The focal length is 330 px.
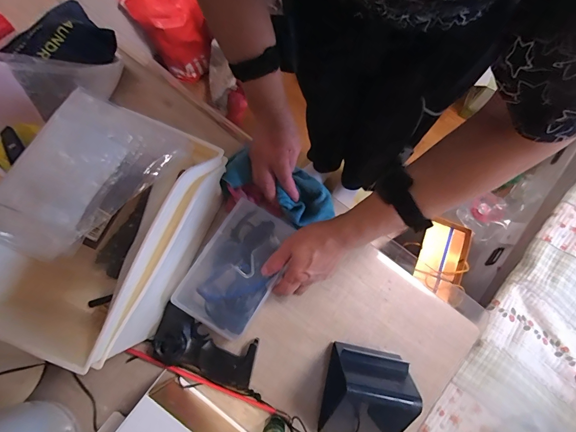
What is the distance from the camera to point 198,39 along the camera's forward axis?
1.300m

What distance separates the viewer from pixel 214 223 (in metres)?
0.534

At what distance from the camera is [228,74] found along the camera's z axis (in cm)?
122.9

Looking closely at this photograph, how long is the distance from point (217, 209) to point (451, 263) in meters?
0.719

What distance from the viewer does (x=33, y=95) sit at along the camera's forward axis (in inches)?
21.38

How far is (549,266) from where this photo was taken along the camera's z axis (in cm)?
81.8

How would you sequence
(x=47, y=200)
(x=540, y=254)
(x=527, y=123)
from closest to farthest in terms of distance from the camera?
(x=527, y=123), (x=47, y=200), (x=540, y=254)

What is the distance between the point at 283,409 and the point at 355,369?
13.3 centimetres

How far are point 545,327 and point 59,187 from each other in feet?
3.343

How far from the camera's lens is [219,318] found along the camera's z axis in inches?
17.91

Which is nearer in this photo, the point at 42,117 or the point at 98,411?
the point at 98,411

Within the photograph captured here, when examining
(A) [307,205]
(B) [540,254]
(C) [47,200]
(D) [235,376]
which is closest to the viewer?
(C) [47,200]

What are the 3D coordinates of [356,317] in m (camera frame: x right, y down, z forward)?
(0.108, 0.158, 0.494)

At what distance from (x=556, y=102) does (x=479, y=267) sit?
0.974 m

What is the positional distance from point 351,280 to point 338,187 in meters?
0.607

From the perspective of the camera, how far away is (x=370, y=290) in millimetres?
504

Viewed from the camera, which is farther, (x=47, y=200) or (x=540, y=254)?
(x=540, y=254)

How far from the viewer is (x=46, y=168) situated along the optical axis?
0.348m

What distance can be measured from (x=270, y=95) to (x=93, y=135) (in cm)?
21.3

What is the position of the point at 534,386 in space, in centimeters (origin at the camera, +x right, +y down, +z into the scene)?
(58.2, 40.3, 71.6)

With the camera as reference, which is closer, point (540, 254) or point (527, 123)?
point (527, 123)

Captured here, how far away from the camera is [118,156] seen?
372 mm

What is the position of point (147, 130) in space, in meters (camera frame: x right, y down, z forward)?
(-0.157, -0.095, 0.395)
